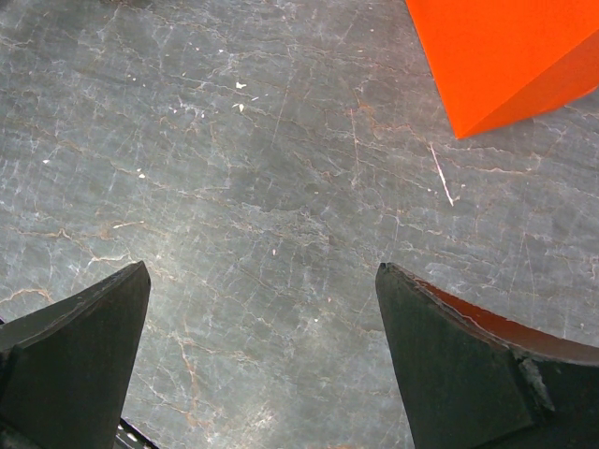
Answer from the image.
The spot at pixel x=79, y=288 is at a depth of 40.2 cm.
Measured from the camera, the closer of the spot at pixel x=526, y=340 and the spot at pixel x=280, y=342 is the spot at pixel x=526, y=340.
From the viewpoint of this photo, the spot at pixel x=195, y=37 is 43.9 cm away.
